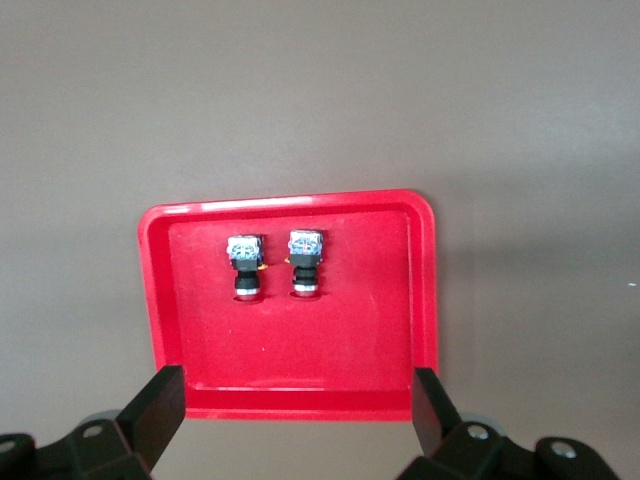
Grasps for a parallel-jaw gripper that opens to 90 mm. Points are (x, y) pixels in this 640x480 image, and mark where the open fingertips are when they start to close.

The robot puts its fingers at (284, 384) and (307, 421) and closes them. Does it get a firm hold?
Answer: Yes

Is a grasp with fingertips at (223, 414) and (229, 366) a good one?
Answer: No

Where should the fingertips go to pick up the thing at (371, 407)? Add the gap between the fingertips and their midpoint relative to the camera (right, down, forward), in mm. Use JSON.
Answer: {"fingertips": [[302, 427], [307, 378]], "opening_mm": 66, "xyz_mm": [-22, 195, 476]}

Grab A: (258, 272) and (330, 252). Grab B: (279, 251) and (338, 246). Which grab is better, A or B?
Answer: B

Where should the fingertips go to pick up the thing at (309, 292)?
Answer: [[284, 262], [332, 263]]

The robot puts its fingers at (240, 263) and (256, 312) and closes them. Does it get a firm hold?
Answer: No

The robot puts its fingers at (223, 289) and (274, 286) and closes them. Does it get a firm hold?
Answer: Yes

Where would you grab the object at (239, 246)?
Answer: [[229, 266], [278, 268]]

